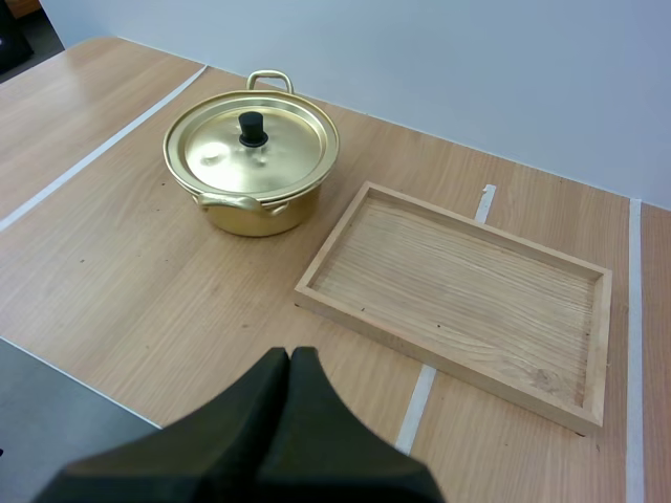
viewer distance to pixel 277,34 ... 53.2cm
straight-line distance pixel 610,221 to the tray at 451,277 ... 22.2cm
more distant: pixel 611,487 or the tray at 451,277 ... the tray at 451,277
